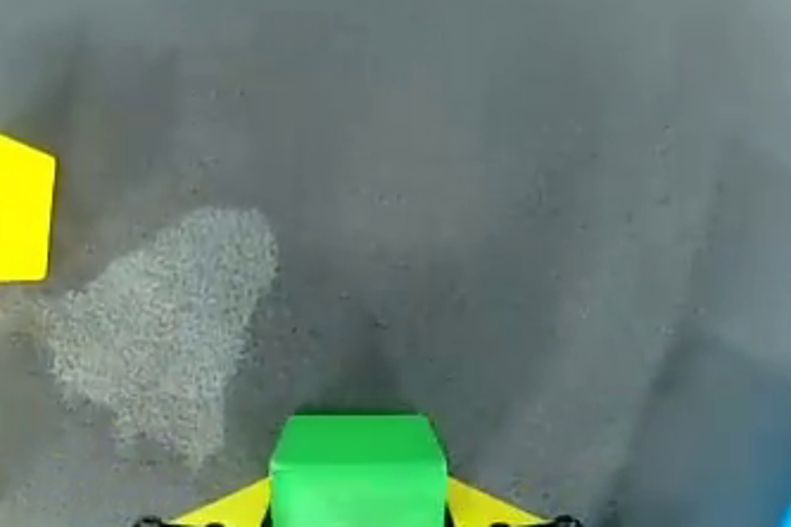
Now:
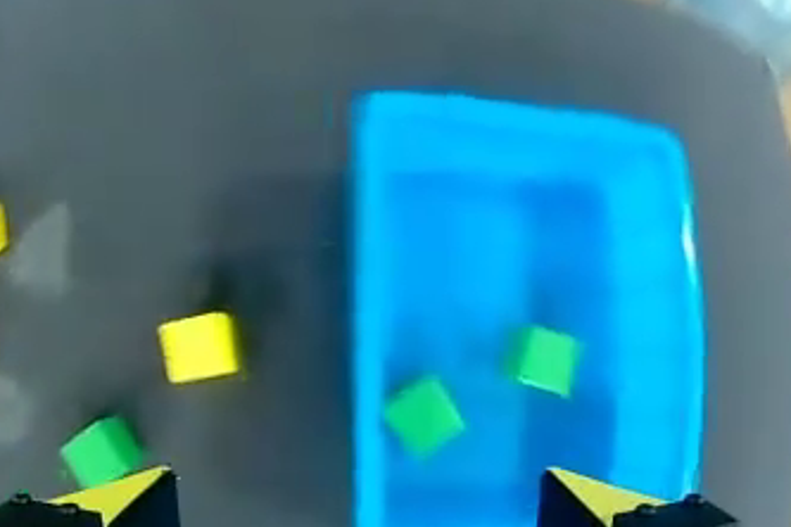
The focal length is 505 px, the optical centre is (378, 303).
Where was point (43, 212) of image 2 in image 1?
[160, 193]
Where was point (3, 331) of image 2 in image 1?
[9, 459]
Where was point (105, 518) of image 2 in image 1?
on the gripper
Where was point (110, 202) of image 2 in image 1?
[391, 251]
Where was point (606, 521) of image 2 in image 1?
on the gripper
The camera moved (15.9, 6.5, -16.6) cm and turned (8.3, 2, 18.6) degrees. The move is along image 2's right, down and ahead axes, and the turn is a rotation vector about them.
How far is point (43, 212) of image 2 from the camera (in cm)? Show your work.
Match in image 1: (160, 193)
Lens distortion: too large to triangulate
Depth ≈ 26.4 cm
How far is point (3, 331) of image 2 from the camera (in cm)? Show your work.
Match in image 1: (9, 459)
Lens distortion: too large to triangulate
Depth ≈ 25.4 cm
